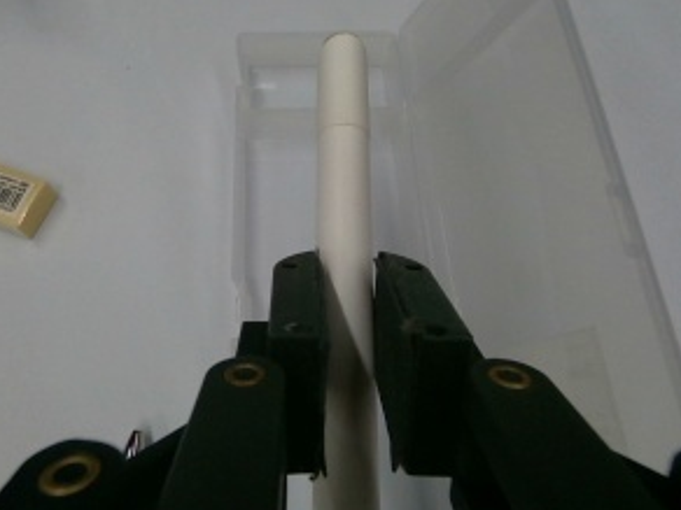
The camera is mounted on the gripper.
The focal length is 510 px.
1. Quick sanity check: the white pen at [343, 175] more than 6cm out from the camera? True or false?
True
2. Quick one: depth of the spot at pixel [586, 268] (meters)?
0.137m
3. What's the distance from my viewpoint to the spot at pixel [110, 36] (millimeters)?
240mm
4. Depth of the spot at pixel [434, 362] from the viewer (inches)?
2.6in
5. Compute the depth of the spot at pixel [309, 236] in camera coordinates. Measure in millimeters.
209mm
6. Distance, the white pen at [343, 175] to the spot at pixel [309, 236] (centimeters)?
11.2cm
